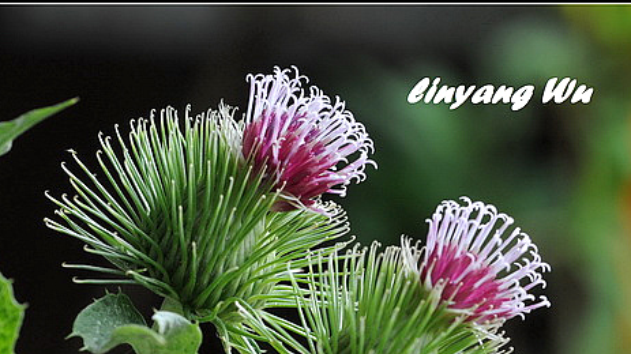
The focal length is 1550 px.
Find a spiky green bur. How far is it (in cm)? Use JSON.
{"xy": [191, 218], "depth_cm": 19.9}
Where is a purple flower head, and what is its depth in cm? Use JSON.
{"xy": [303, 139], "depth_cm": 19.5}
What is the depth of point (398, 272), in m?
0.192
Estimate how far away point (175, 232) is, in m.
0.197
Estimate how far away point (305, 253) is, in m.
0.198
